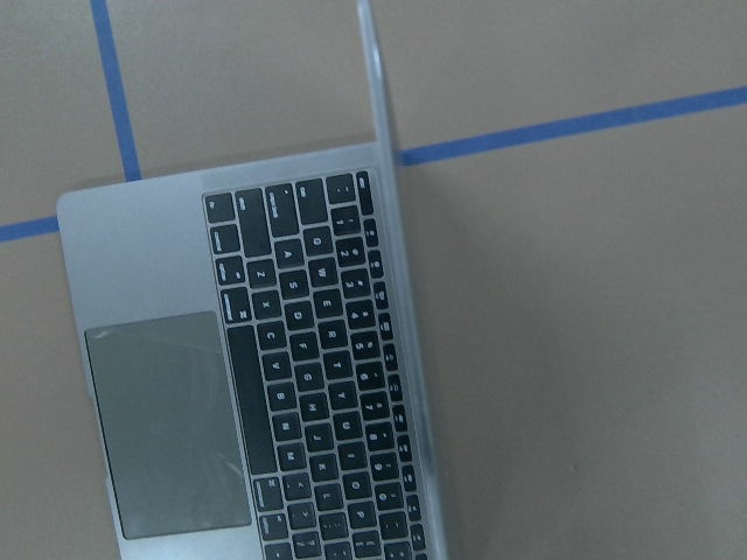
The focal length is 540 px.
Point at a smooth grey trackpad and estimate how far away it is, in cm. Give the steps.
Position in the image: (169, 426)
Edges: (149, 320), (185, 532)
Size in the image = √((185 - 149)² + (532 - 320)²) = 215 px
Physical size ≈ 13.8 cm
Distance from the camera = focal length × physical size / size in the image = 540 × 13.8 / 215 = 34.7 cm
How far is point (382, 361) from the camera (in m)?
0.337
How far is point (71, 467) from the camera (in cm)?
35.3
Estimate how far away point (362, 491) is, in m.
0.340
